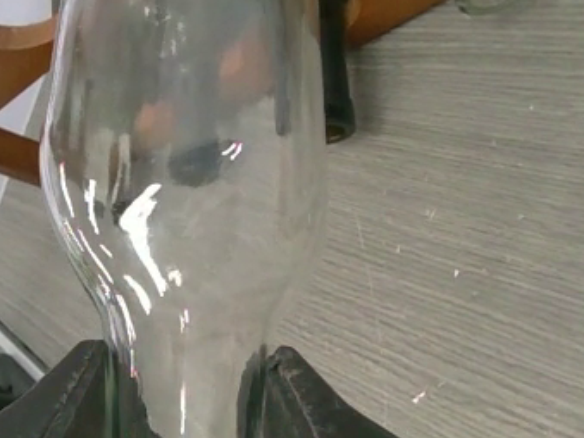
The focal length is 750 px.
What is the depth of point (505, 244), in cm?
31.8
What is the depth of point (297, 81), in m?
0.143
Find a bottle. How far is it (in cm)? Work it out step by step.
Position in the image: (183, 119)
Edge pixels: (54, 227), (323, 227)
Apparent size = 323 - 54 = 269 px
Physical size ≈ 5.1 cm
Distance from the camera = focal length · physical size / apparent size = 750 · 5.1 / 269 = 14.2 cm
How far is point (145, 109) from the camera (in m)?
0.135
